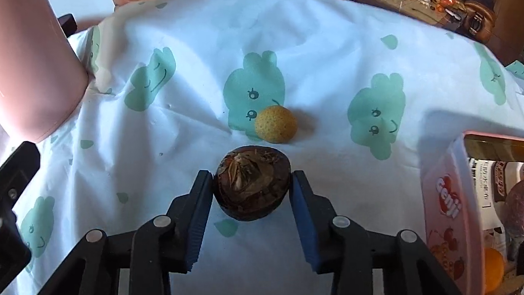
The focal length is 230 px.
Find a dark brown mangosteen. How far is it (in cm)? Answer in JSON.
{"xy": [252, 185], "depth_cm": 10.5}
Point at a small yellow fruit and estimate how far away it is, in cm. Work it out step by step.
Pixel: (276, 124)
Endpoints: (254, 124), (297, 124)
Size in pixels = 297 - 254 = 43 px
Actual size ~ 2.8 cm
Depth = focal length * actual size / size in pixels = 230 * 2.8 / 43 = 15.0 cm
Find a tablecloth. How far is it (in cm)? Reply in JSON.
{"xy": [322, 44], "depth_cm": 15.8}
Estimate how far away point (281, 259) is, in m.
0.11
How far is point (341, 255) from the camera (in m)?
0.06
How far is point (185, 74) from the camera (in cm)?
18.4
